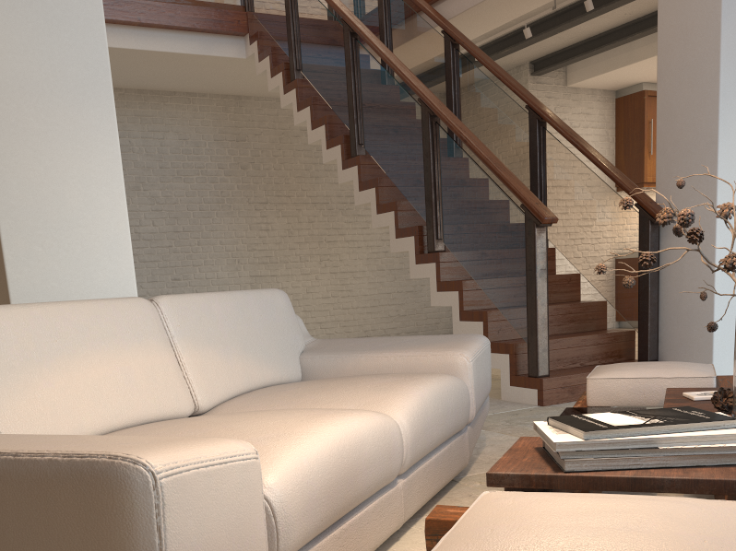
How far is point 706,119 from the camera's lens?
189 inches

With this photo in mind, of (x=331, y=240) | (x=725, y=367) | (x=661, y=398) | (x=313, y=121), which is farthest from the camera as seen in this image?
(x=331, y=240)

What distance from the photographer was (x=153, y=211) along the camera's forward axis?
29.7ft

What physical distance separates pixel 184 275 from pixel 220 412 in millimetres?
6849

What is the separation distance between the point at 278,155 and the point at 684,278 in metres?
5.85

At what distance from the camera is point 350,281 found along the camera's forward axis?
33.3ft

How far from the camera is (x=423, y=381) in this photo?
2.59 meters

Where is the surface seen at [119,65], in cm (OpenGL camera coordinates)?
(-231, 190, -814)

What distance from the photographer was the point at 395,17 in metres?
7.58

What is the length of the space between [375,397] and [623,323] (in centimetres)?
840

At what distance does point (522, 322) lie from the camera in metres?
4.75

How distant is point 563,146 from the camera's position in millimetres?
5741

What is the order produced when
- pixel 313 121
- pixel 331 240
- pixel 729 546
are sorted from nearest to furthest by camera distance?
pixel 729 546, pixel 313 121, pixel 331 240

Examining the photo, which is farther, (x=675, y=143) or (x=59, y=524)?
(x=675, y=143)

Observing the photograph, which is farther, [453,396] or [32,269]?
[32,269]

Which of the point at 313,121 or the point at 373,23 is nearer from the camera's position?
the point at 313,121

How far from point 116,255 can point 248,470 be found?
1860 mm

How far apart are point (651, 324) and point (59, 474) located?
442 cm

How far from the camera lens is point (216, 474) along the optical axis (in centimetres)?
134

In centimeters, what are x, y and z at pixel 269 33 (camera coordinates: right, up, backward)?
(-86, 208, -774)

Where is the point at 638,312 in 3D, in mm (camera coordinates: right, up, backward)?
(1699, -232, -5086)

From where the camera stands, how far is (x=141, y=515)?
1.18 m

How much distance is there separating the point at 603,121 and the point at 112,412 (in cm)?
898
